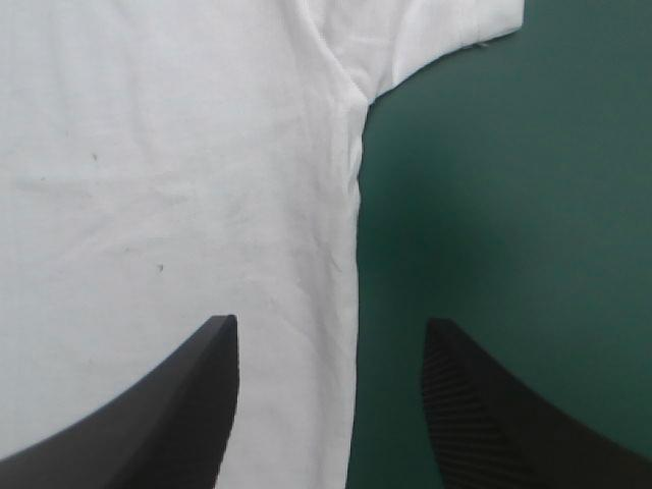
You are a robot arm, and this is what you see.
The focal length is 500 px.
The teal-green cover located at (509, 225) — depth? No need to be exact.

The depth is 8 inches.

what is distance of the T-shirt located at (174, 173) to the camera
No need to be exact.

I'd estimate 8 inches.

If I'm looking through this camera, how far away is the sleeve located at (438, 31)? No need to be exact.

About 7 inches from the camera.

How far is the sleeve located at (438, 31) to the teal-green cover located at (509, 225)? No need to be exact.

Straight line: 3 inches.

Which of the spot at (40, 314) and the spot at (618, 296) is the camera farther from?

The spot at (40, 314) lies farther out.

